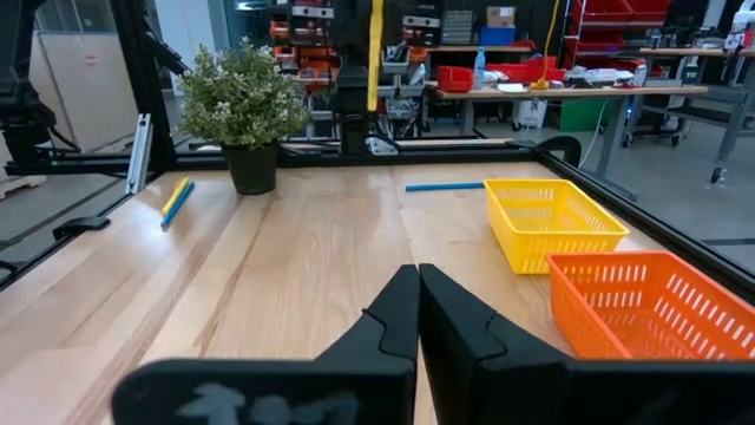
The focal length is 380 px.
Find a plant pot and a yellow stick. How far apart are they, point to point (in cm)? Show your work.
Plant pot: at (250, 163), depth ≈ 57.1 cm
Yellow stick: at (375, 18), depth ≈ 41.6 cm
Gap in the image plane ≈ 23.6 cm
Depth gap = 57.1 − 41.6 = 15.5 cm
Straight-line distance = √(gap in the image plane² + depth gap²) = √(23.6² + 15.5²) = 28.2 cm
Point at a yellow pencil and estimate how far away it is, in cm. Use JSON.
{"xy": [184, 181], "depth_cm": 64.0}
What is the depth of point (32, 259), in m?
0.429
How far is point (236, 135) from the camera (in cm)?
51.8
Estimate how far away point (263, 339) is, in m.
0.317
